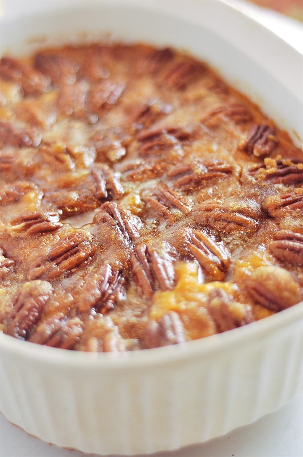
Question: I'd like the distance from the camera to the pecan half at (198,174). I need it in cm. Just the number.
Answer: 36.2

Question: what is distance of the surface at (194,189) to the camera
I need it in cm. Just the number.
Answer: 36.0

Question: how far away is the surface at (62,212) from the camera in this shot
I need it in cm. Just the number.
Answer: 35.7

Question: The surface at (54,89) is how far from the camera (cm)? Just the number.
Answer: 43.6

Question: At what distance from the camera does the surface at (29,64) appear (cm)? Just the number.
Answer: 45.4

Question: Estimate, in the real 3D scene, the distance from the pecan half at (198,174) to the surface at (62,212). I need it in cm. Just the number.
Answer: 6.6

